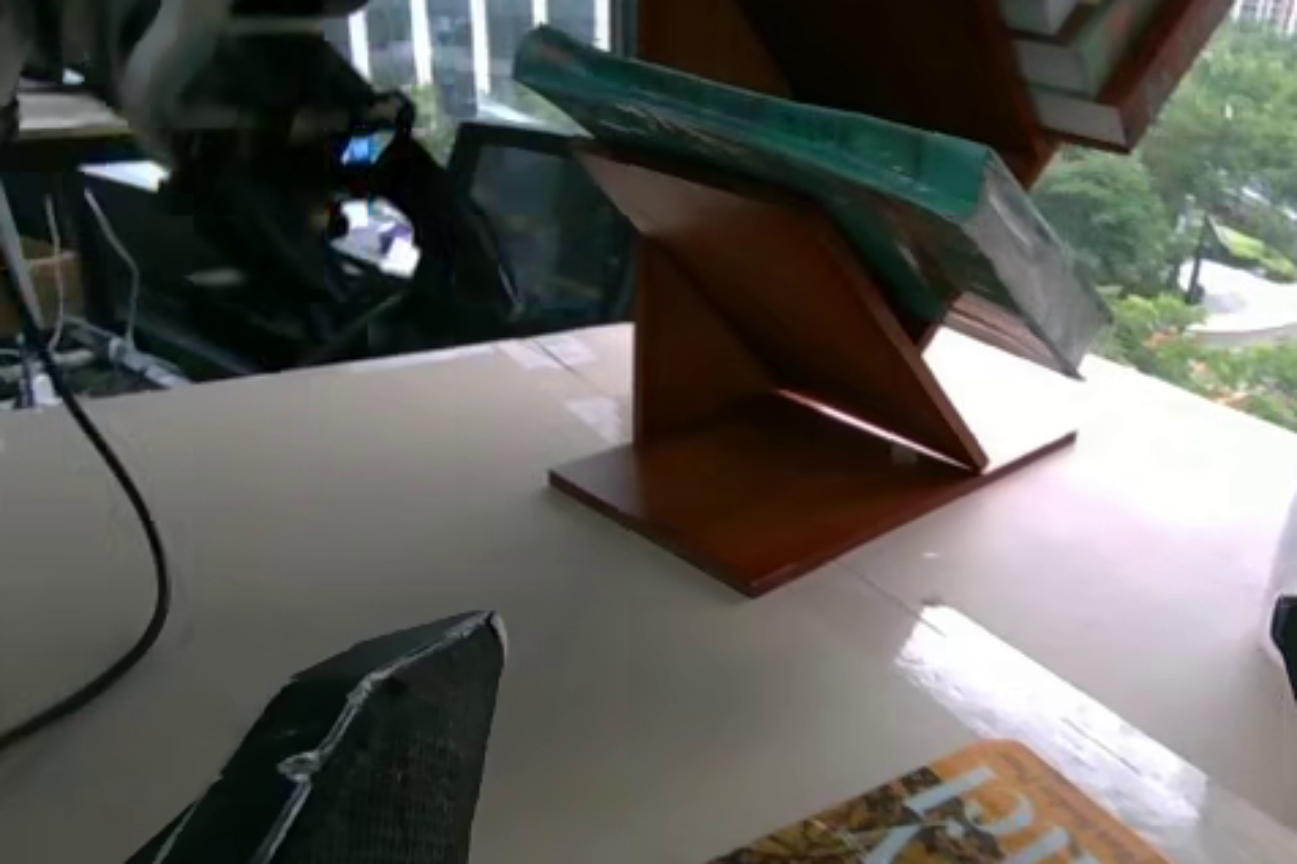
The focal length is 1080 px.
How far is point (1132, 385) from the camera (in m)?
0.700
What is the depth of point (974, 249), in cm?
35.9
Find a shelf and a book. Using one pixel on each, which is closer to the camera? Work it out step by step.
Shelf: at (775, 382), depth ≈ 62.0 cm
Book: at (805, 153), depth ≈ 36.0 cm
Compare the depths: 36.0 < 62.0
Closer: book
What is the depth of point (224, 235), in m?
0.328
